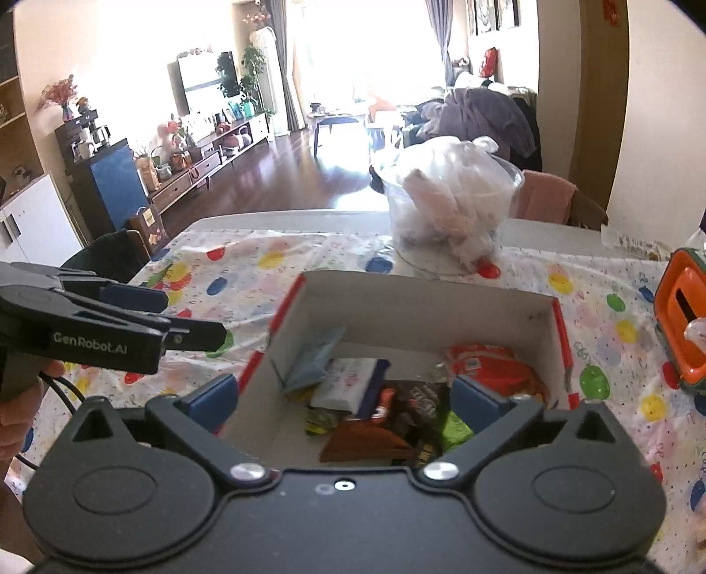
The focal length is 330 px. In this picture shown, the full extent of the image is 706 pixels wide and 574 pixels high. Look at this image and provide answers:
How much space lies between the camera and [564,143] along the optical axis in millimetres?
1568

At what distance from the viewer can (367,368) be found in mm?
305

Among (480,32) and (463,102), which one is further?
(480,32)

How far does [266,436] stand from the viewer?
30.2 cm

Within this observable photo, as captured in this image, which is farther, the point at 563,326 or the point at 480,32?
the point at 480,32

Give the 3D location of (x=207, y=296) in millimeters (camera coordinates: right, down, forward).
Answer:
(-234, -8, 518)

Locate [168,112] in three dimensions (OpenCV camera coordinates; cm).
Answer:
(-180.2, -191.3, 256.4)

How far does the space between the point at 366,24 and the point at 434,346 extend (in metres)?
4.740

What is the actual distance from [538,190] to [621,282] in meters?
0.359

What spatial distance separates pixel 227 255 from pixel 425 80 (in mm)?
4394

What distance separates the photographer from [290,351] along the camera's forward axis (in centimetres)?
34.6

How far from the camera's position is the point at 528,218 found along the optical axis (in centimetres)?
74.2

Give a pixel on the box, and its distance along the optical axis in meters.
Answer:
[423,304], 0.345 meters

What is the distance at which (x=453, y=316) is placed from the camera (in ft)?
1.121

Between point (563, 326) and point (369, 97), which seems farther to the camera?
point (369, 97)

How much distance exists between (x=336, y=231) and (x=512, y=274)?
1.098ft

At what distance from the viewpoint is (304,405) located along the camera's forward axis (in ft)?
1.138

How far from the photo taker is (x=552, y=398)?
0.247 metres
